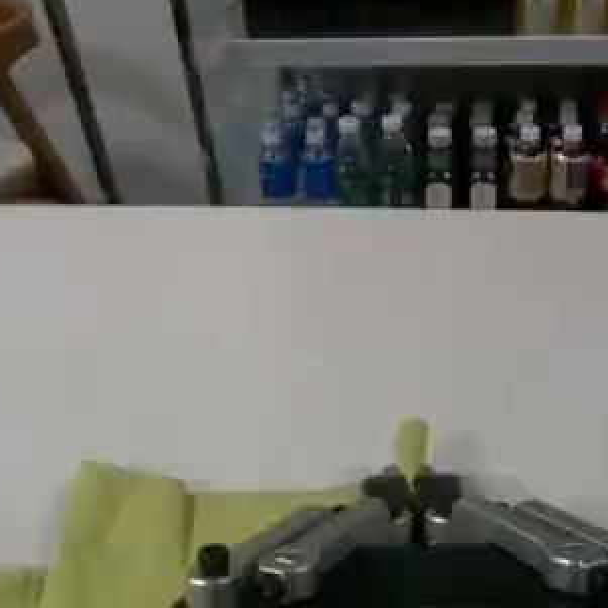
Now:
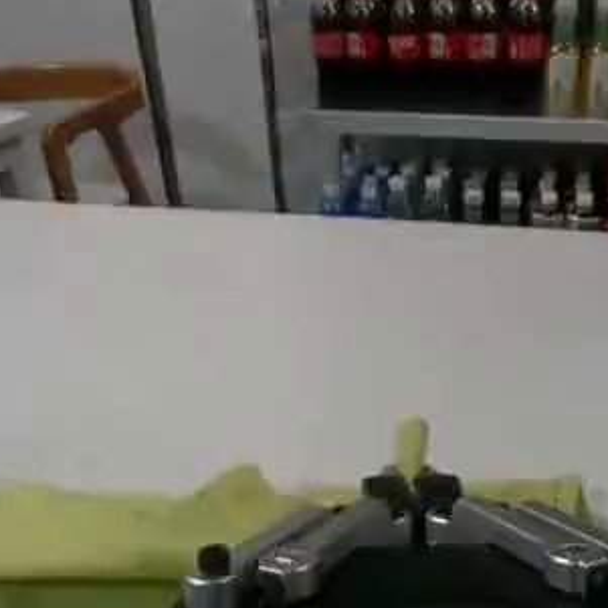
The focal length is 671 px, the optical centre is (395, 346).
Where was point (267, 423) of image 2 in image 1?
out of view
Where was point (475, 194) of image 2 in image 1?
[443, 135]
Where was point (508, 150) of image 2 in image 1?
[478, 75]
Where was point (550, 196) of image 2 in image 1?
[531, 132]
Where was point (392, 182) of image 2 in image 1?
[343, 124]
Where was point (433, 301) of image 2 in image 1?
[408, 374]
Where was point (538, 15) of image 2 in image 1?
out of view
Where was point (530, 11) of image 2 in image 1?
out of view
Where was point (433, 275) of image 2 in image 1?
[405, 315]
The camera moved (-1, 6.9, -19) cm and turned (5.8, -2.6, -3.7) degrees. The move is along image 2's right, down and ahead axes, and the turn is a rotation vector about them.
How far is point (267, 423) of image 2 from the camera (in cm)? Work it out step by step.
Same point in image 1: out of view, so can't triangulate
Estimated depth ≈ 34.8 cm
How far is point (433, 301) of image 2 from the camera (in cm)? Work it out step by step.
Same point in image 1: (408, 374)
Lens distortion: small
Without the rotation = (408, 374) rotated by (-5.8, 2.6, 3.7) degrees = (435, 444)
Shift in y = 444 - 301 = 143 px
Pixels from centre = 444 - 346 = 98 px
Depth = (focal length · move down - pixels from centre · move ahead) / shift = (671 · 6.9 - 98 · (-19)) / 143 = (4629.9 - (-1862)) / 143 = 6491.9 / 143 = 45.4 cm
